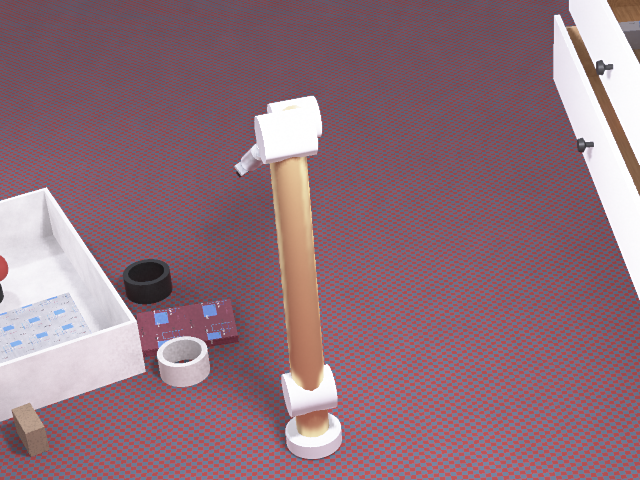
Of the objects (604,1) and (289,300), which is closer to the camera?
(289,300)

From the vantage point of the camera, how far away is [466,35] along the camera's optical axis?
393.6 cm

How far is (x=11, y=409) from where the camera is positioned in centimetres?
257.3

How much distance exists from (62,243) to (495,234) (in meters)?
0.952

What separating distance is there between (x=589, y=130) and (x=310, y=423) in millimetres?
747

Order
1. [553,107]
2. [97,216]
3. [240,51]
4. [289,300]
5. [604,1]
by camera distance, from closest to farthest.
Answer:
[289,300] → [604,1] → [97,216] → [553,107] → [240,51]

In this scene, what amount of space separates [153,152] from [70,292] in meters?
0.617

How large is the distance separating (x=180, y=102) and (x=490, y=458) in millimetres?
1614

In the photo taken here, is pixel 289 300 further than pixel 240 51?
No

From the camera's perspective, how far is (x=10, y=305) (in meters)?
2.956

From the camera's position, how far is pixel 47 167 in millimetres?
3465

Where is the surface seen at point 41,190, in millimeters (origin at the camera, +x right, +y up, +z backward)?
(-618, 110, -3124)

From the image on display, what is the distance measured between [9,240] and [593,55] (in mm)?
1350

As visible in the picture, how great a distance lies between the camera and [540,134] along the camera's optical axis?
3418 millimetres

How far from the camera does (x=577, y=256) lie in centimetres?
295.7

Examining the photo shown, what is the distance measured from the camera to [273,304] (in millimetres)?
2892

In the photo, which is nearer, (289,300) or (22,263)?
(289,300)

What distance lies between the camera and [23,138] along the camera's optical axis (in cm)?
360.7

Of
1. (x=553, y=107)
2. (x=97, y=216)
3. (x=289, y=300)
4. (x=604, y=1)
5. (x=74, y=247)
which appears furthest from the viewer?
(x=553, y=107)

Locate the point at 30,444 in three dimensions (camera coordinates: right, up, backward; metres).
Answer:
(-0.520, -0.367, -2.527)

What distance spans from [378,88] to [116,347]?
1305mm

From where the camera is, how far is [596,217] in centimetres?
308.1

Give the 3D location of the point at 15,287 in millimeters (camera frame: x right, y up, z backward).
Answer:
(-652, -102, -3013)
